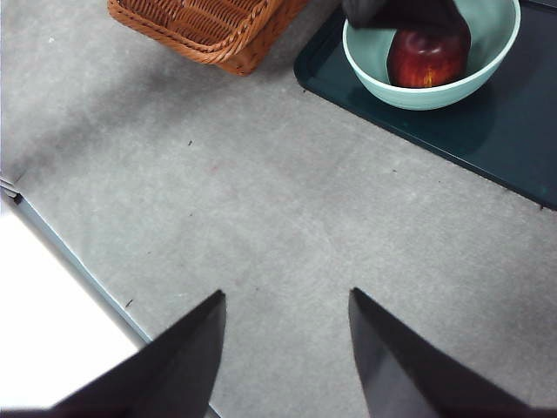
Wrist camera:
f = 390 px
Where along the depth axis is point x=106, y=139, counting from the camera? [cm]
Seen from the camera, point x=106, y=139 lies at a depth of 42.1 centimetres.

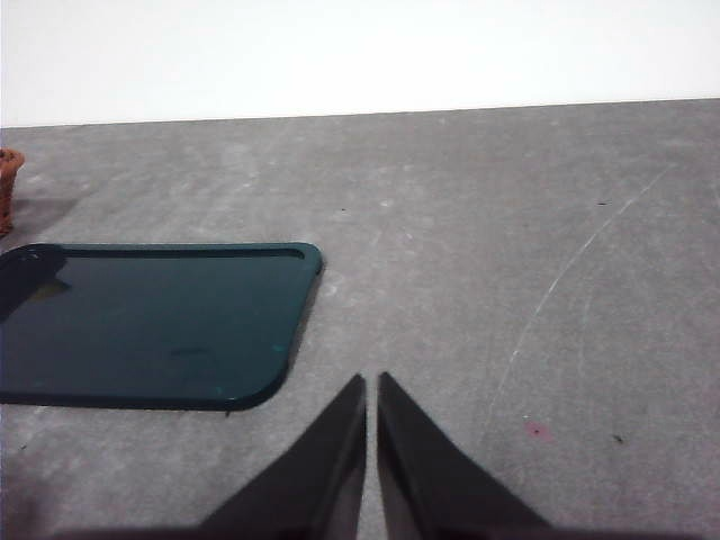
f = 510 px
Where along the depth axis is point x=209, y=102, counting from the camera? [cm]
Seen from the camera, point x=209, y=102 lies at a depth of 69.4 centimetres.

